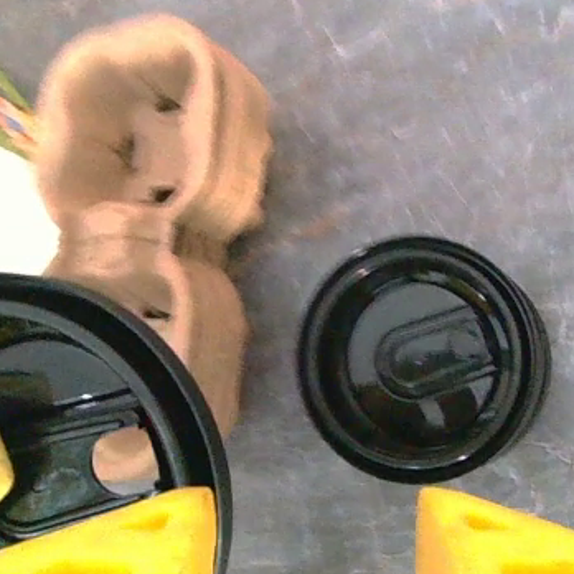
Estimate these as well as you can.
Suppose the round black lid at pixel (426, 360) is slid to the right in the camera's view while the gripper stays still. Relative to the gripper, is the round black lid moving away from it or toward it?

Away from it

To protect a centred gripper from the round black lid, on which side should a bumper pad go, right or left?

Right

